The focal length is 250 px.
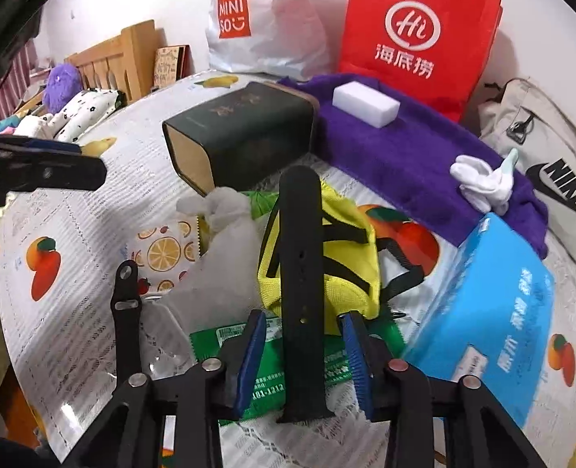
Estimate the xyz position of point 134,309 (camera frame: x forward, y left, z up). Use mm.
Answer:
(139, 103, -47)

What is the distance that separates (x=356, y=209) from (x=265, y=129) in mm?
92

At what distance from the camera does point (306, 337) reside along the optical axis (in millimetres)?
109

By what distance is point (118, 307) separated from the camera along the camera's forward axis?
0.455ft

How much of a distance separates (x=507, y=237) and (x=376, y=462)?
174mm

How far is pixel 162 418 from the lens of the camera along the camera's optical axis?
0.06 metres

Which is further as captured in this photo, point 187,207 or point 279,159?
point 279,159

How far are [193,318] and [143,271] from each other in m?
0.06

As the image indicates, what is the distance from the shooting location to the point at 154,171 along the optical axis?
23.2cm

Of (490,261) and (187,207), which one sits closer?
(490,261)

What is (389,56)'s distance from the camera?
300 millimetres

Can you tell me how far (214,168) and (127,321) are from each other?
0.12m

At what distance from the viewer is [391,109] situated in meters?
0.28

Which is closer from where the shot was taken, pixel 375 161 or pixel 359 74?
pixel 375 161

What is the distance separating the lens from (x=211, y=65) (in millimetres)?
442

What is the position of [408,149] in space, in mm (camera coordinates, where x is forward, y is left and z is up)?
(276, -147, 109)

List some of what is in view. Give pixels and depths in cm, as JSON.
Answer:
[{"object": "green packet", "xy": [267, 367], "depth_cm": 12.3}, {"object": "yellow pouch", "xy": [340, 269], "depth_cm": 13.7}]

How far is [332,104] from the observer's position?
324 millimetres
